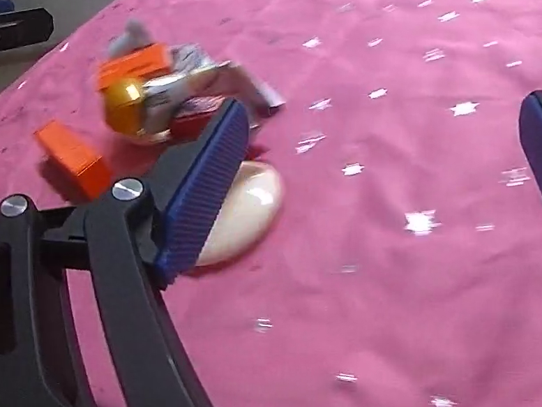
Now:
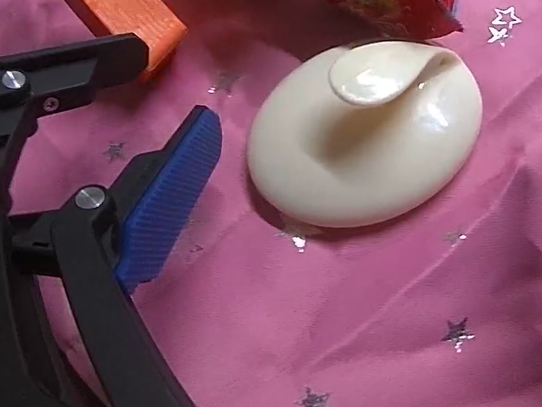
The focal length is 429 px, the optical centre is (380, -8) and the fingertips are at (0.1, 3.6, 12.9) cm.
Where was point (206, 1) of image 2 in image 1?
[135, 153]
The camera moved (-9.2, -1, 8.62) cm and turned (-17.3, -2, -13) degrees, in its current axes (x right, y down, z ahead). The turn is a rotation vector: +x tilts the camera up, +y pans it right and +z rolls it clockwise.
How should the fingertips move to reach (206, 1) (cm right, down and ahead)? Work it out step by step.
Same point in image 1: (135, 153)
Lens distortion: too large to triangulate
Estimated depth: about 17.9 cm
Right of the camera: about -7.7 cm
Down from the camera: about 0.4 cm
Offset = (right, down, depth) - fingertips = (-7.7, 0.4, 17.9) - (0.1, 3.6, 12.9) = (-7.8, -3.2, 5.0) cm
Between the fingers? no
